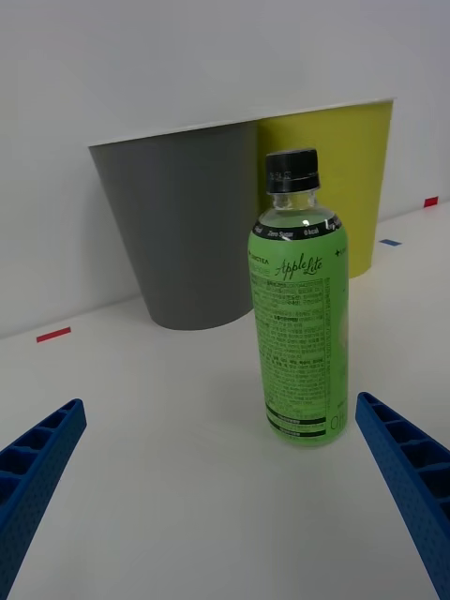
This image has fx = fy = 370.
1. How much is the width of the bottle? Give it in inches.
2.4
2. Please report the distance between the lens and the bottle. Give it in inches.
9.2
